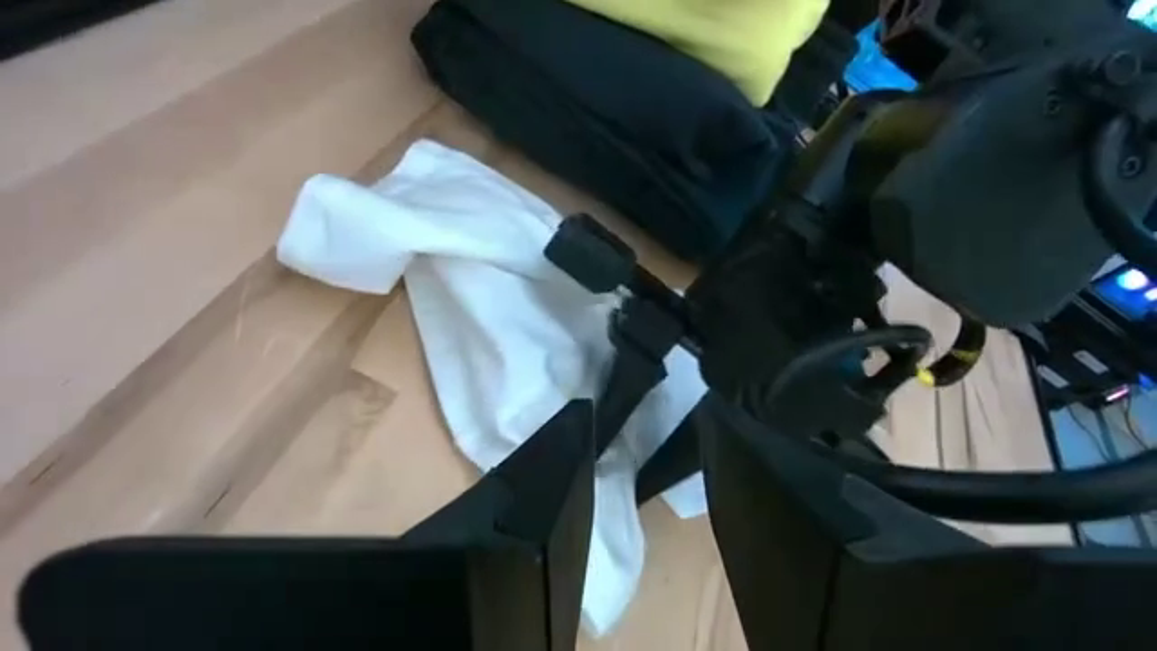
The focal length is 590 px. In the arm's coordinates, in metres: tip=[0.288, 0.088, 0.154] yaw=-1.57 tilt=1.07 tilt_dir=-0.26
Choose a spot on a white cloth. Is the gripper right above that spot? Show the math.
White cloth: at (443, 226)
Going straight down, the gripper lands at: (434, 612)
Gap right in the picture ≈ -0.033 m
Gap up in the picture ≈ 0.143 m
Picture right, in the arm's axes = (cos(yaw), sin(yaw)) = (cos(-1.57), sin(-1.57)) = (0.001, -1.000)
Picture up, in the arm's axes = (-sin(yaw), cos(yaw)) = (1.000, 0.001)
Move = gap right * picture right + gap up * picture up = -0.033 * (0.001, -1.000) + 0.143 * (1.000, 0.001) = (0.143, 0.033) m
Target = tip + move = (0.288, 0.088) + (0.143, 0.033) = (0.431, 0.121) m
Distance to move = sqrt(0.143^2 + 0.033^2) = 0.147 m
Lined up (within 0.02 m)? 0.147 >= 0.02, so no
